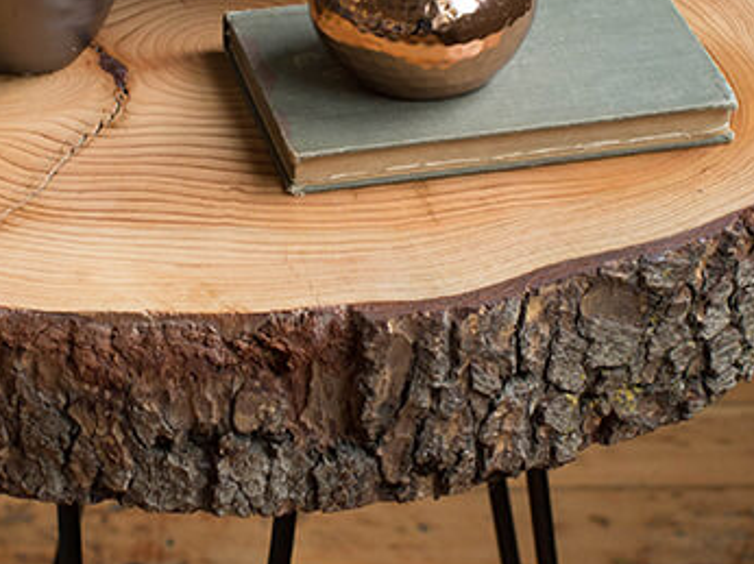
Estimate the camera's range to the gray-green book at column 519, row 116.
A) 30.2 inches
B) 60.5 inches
B
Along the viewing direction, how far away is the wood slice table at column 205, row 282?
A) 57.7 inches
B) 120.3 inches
A
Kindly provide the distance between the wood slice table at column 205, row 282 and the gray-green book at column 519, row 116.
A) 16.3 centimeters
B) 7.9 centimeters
A
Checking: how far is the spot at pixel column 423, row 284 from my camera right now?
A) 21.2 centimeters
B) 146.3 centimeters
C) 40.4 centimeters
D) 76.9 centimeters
B
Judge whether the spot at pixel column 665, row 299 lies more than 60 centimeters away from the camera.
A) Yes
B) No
A
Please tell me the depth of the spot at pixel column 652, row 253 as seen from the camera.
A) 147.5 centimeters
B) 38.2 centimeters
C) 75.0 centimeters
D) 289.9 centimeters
A
